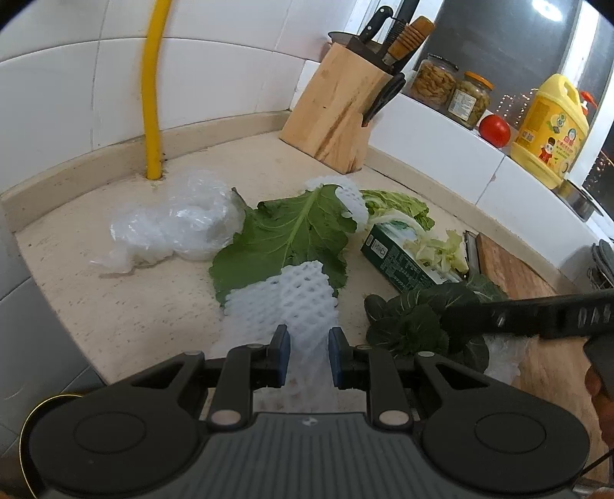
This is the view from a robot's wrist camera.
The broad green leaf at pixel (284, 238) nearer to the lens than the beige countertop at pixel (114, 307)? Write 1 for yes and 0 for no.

0

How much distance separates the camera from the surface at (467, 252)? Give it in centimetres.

41.9 cm

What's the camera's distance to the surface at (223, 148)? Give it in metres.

0.413 m

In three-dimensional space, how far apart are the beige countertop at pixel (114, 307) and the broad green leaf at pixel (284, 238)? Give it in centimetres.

17.0 cm

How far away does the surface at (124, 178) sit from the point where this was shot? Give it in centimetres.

28.0 cm

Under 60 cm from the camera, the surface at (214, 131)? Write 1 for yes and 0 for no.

1

